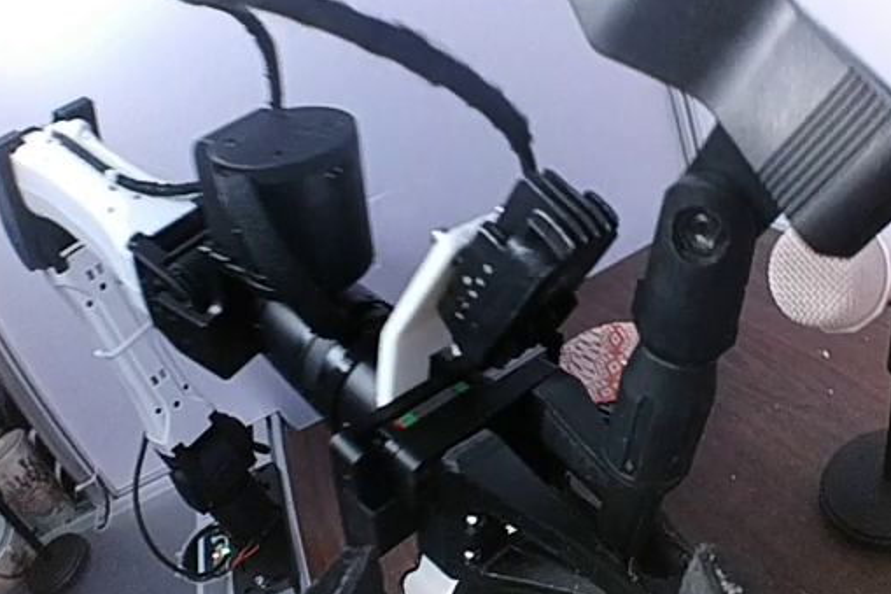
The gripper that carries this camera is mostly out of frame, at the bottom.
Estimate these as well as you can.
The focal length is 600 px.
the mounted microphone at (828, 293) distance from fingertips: 16 centimetres
